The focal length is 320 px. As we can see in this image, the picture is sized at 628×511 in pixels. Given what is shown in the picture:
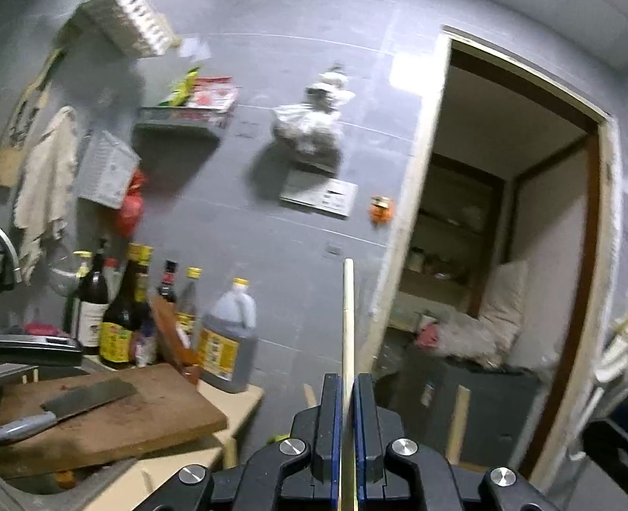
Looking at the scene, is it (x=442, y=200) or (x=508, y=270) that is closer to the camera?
(x=508, y=270)

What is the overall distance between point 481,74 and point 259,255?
101.3cm

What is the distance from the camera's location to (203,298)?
30.59 inches

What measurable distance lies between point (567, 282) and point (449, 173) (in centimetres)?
120.6

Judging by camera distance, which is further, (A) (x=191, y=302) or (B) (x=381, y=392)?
(B) (x=381, y=392)

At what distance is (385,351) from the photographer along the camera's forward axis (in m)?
1.880

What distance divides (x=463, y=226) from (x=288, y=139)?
166.4 cm

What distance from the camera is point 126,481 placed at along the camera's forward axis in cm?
26.5

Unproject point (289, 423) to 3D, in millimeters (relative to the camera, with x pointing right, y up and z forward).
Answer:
(-69, -418, 733)

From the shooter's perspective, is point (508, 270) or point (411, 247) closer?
point (508, 270)

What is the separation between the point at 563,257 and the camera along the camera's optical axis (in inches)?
45.38

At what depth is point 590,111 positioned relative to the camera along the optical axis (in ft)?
2.617

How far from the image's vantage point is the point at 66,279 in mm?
589

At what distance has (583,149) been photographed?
1.093 m

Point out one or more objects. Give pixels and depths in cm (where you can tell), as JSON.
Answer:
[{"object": "wooden cutting board", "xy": [131, 418], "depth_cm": 36.8}, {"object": "open doorway", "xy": [499, 287], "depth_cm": 161.7}, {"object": "cleaver", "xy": [74, 406]}, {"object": "pale wooden chopstick", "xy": [347, 324]}, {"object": "counter", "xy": [105, 502], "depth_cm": 21.5}]

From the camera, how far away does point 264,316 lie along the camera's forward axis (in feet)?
2.502

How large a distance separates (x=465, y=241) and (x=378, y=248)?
1520 mm

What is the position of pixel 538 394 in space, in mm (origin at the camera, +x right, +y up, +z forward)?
(946, -558, 1024)
